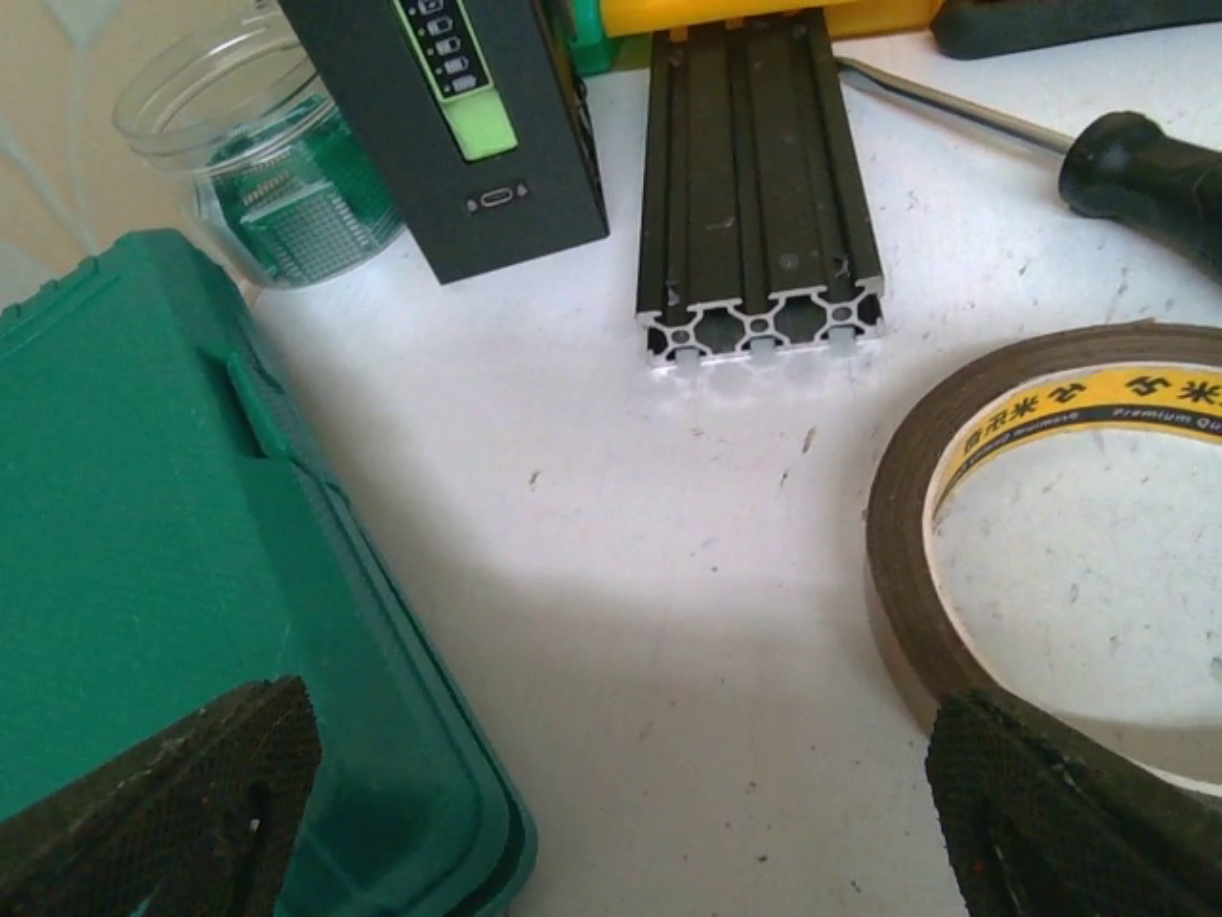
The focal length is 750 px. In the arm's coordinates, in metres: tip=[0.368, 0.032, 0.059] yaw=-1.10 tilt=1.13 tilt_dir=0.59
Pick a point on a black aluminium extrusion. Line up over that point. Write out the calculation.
Black aluminium extrusion: at (757, 234)
Spot straight below the gripper: (701, 824)
Error right in the image: about 0.028 m
Error up in the image: about 0.137 m
Image right, in the arm's axes = (cos(yaw), sin(yaw)) = (cos(-1.10), sin(-1.10)) = (0.454, -0.891)
Image up, in the arm's axes = (-sin(yaw), cos(yaw)) = (0.891, 0.454)
Move = error right * image right + error up * image up = 0.028 * (0.454, -0.891) + 0.137 * (0.891, 0.454) = (0.135, 0.037) m
Goal = tip + move = (0.368, 0.032) + (0.135, 0.037) = (0.503, 0.069) m
Distance to move = sqrt(0.135^2 + 0.037^2) = 0.140 m
Lined up before the move (within 0.02 m)? 0.140 >= 0.02, so no
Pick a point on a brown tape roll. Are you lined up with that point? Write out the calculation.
Brown tape roll: at (1131, 377)
Spot straight below the gripper: (701, 824)
Error right in the image: about 0.094 m
Error up in the image: about 0.071 m
Image right, in the arm's axes = (cos(yaw), sin(yaw)) = (cos(-1.10), sin(-1.10)) = (0.454, -0.891)
Image up, in the arm's axes = (-sin(yaw), cos(yaw)) = (0.891, 0.454)
Move = error right * image right + error up * image up = 0.094 * (0.454, -0.891) + 0.071 * (0.891, 0.454) = (0.106, -0.052) m
Goal = tip + move = (0.368, 0.032) + (0.106, -0.052) = (0.474, -0.020) m
Distance to move = sqrt(0.106^2 + (-0.052)^2) = 0.118 m
Lined up (within 0.02 m)? 0.118 >= 0.02, so no
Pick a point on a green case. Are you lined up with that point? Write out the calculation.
Green case: at (188, 558)
Spot straight below the gripper: (701, 824)
Error right in the image: about -0.089 m
Error up in the image: about 0.042 m
Image right, in the arm's axes = (cos(yaw), sin(yaw)) = (cos(-1.10), sin(-1.10)) = (0.454, -0.891)
Image up, in the arm's axes = (-sin(yaw), cos(yaw)) = (0.891, 0.454)
Move = error right * image right + error up * image up = -0.089 * (0.454, -0.891) + 0.042 * (0.891, 0.454) = (-0.003, 0.098) m
Goal = tip + move = (0.368, 0.032) + (-0.003, 0.098) = (0.365, 0.130) m
Distance to move = sqrt((-0.003)^2 + 0.098^2) = 0.098 m
Lined up (within 0.02 m)? 0.098 >= 0.02, so no
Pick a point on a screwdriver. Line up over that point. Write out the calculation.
Screwdriver: at (1142, 180)
Spot straight below the gripper: (701, 824)
Error right in the image: about 0.118 m
Error up in the image: about 0.128 m
Image right, in the arm's axes = (cos(yaw), sin(yaw)) = (cos(-1.10), sin(-1.10)) = (0.454, -0.891)
Image up, in the arm's axes = (-sin(yaw), cos(yaw)) = (0.891, 0.454)
Move = error right * image right + error up * image up = 0.118 * (0.454, -0.891) + 0.128 * (0.891, 0.454) = (0.168, -0.047) m
Goal = tip + move = (0.368, 0.032) + (0.168, -0.047) = (0.536, -0.015) m
Distance to move = sqrt(0.168^2 + (-0.047)^2) = 0.174 m
Lined up before the move (within 0.02 m)? 0.174 >= 0.02, so no
